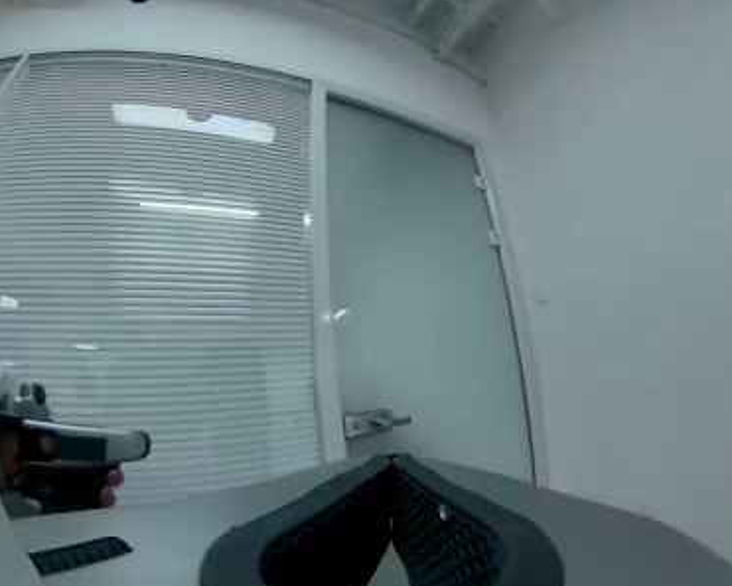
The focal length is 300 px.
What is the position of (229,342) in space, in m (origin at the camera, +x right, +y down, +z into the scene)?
(-0.359, 0.127, 0.744)

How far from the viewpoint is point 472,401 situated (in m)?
1.066

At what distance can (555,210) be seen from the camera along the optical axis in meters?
1.321

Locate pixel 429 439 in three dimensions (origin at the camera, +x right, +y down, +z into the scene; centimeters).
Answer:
(21.6, 50.4, 94.5)

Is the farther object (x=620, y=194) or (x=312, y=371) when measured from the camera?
(x=620, y=194)

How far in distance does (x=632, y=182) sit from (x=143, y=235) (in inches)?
70.67

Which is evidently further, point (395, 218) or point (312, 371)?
point (395, 218)

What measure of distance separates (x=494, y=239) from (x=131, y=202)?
1452 millimetres

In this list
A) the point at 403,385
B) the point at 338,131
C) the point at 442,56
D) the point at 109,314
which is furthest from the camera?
the point at 442,56

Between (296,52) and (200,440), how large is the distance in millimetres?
1541

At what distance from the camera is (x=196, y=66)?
91.6 centimetres

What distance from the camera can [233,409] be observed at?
2.292ft

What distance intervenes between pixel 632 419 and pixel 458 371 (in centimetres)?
78.1

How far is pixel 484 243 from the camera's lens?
1357 millimetres

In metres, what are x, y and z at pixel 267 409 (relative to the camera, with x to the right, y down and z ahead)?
(-0.262, 0.303, 0.732)

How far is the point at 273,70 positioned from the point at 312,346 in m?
1.090

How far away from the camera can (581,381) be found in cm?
112.3

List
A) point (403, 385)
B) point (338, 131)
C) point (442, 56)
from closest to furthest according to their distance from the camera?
point (403, 385), point (338, 131), point (442, 56)

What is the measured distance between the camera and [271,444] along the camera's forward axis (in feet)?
2.325

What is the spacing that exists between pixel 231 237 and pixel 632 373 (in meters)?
1.551

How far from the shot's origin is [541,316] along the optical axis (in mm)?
1338

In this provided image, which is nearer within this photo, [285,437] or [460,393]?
[285,437]

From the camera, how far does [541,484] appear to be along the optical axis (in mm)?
1088
